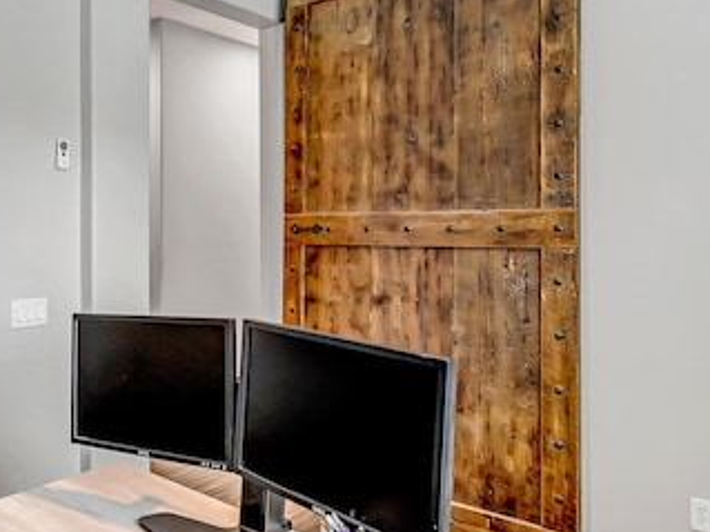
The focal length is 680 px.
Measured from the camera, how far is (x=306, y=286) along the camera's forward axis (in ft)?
11.2

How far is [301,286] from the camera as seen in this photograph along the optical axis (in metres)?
3.42

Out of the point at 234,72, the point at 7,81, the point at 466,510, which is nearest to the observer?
the point at 7,81

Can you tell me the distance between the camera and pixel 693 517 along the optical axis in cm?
261

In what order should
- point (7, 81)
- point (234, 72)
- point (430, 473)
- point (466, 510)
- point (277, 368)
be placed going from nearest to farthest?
point (430, 473) < point (277, 368) < point (7, 81) < point (466, 510) < point (234, 72)

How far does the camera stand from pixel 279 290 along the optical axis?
3557mm

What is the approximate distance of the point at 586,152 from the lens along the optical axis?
273 centimetres

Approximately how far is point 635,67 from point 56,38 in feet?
7.16

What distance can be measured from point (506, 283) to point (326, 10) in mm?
1580

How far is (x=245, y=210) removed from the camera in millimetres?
5013

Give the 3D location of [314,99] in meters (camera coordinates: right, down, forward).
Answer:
(-0.21, -0.83, 3.35)

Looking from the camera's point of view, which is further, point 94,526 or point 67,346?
point 67,346

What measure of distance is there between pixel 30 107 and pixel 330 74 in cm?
146

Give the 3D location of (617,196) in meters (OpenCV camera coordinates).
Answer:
(0.95, -0.27, 2.69)

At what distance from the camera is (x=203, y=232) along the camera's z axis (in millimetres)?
4680

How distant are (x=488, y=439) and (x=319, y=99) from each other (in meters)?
1.73

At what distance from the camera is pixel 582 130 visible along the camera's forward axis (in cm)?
273

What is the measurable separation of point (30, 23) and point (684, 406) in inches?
108

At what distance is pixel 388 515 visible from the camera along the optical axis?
4.06 feet

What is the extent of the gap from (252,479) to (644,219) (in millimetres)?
1807

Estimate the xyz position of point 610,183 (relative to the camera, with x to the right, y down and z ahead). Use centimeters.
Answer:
(93, -32, 270)

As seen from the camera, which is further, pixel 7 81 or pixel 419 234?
pixel 419 234

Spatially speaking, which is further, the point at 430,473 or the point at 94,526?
the point at 94,526
